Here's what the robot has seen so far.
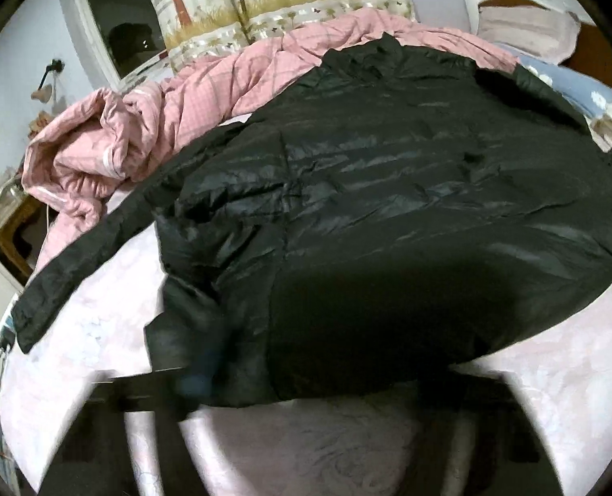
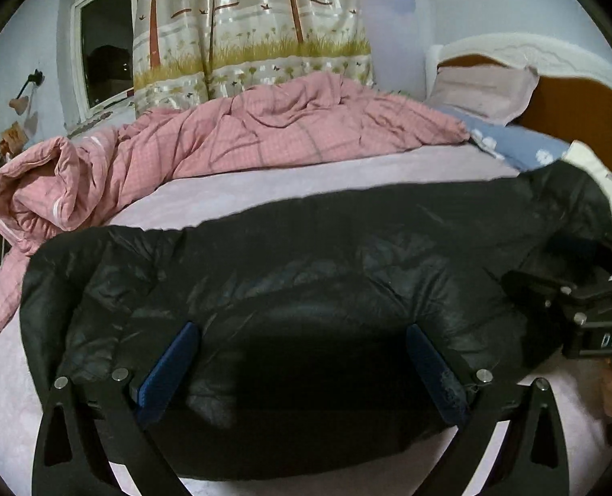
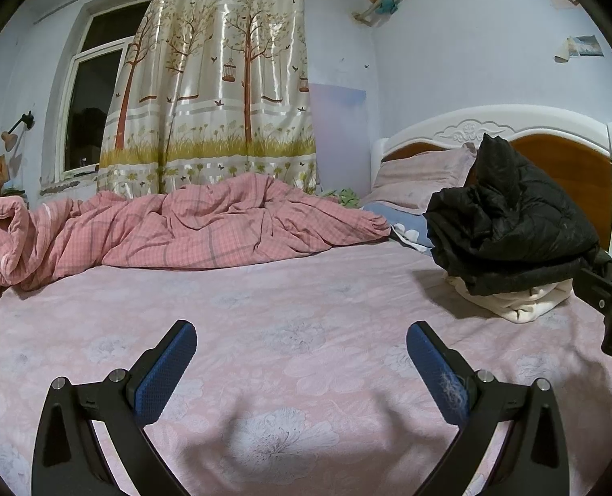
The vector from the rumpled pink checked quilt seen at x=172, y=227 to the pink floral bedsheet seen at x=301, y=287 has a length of 41.0 cm.
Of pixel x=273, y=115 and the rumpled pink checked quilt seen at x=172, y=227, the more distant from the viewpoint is pixel x=273, y=115.
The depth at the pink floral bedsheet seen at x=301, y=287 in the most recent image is 42.5 cm.
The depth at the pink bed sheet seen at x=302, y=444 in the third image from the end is 8.1 cm.
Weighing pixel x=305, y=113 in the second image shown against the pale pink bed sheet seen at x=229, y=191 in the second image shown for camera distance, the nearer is the pale pink bed sheet seen at x=229, y=191 in the second image shown.
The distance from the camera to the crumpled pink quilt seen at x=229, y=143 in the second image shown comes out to 51.0 cm.
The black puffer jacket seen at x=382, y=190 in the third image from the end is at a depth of 15.2 cm.
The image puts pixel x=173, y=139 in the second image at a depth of 50.5 cm.
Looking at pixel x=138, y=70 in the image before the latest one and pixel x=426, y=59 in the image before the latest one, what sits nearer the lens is pixel x=138, y=70 in the image before the latest one.
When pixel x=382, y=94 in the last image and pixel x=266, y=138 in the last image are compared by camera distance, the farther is pixel x=382, y=94 in the last image.
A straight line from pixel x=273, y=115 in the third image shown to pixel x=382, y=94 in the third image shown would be 78.3 cm long.
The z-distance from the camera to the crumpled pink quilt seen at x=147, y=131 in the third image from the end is 36.3 cm.
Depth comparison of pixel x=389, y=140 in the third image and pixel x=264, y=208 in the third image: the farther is pixel x=389, y=140 in the third image.
